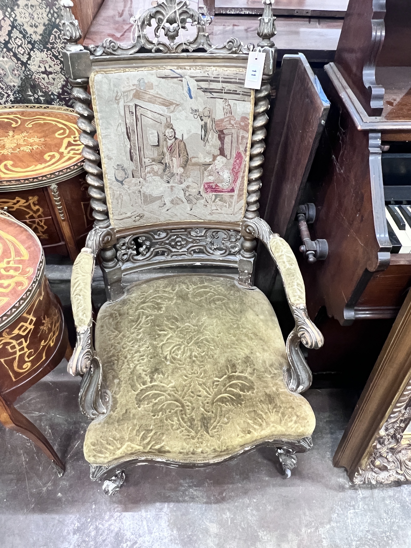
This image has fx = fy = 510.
**Question:** I'd like to know the width of the green velvet seat. Measure in feet.
**Answer:** 1.8 ft

**Question:** Figure out the length of the white auction tag. Measure in feet.
**Answer:** 0.3 ft

